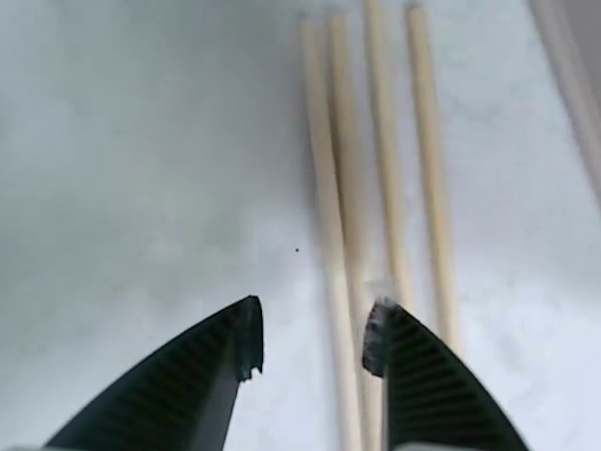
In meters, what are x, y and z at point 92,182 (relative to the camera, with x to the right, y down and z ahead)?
(-0.058, -0.012, 0.143)

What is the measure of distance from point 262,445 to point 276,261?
5.7 cm

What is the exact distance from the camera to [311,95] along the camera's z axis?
0.151 meters

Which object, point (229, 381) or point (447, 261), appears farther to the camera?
point (447, 261)

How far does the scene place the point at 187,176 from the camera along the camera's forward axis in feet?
0.483

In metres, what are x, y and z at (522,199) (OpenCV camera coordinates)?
(0.070, -0.008, 0.165)

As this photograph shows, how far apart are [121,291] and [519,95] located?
0.435 ft

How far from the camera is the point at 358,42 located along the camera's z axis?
152 mm

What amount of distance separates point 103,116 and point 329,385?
103mm

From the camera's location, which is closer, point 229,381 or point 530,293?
point 229,381

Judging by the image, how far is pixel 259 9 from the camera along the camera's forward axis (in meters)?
0.146

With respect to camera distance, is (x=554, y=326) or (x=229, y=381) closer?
(x=229, y=381)

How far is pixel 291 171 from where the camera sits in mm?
152

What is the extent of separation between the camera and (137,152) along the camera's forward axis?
14.4 cm

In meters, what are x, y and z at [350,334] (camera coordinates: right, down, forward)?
(0.016, 0.034, 0.159)

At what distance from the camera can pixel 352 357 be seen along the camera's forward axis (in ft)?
0.526

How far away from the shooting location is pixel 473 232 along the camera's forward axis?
0.163m

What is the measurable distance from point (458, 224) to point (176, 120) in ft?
0.297

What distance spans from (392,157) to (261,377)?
7.7cm

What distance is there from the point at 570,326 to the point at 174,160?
137mm

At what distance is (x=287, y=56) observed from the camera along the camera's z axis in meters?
0.149
